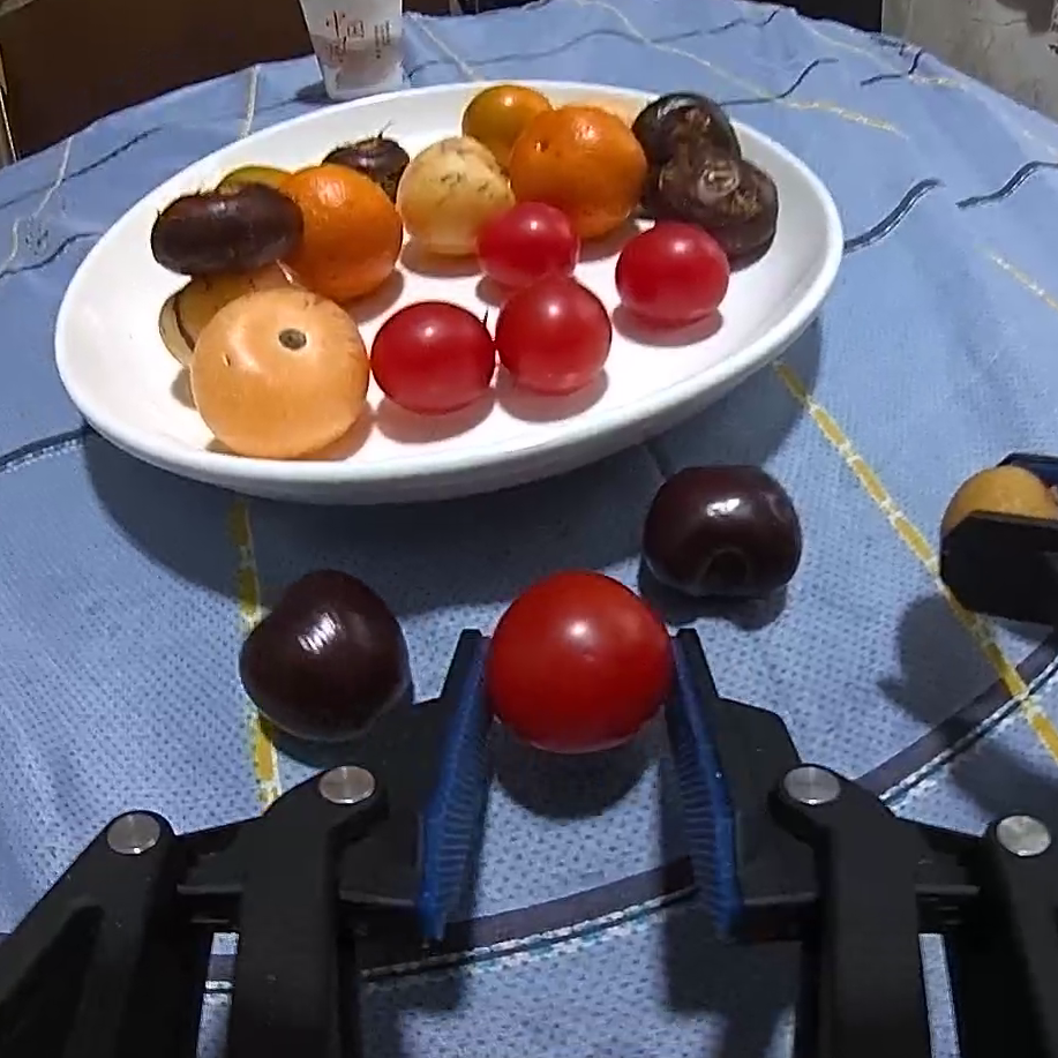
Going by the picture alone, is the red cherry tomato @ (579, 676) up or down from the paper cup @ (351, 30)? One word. Down.
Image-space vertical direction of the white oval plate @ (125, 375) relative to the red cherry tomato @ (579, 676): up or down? Up.
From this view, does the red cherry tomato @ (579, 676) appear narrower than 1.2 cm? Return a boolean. False
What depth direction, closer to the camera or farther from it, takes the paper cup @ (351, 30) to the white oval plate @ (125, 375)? Closer.
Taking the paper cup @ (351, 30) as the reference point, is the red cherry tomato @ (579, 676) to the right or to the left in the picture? Right.
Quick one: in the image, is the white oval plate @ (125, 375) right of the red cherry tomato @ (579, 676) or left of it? Left.
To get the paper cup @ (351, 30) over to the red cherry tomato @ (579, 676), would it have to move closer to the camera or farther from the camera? Closer.
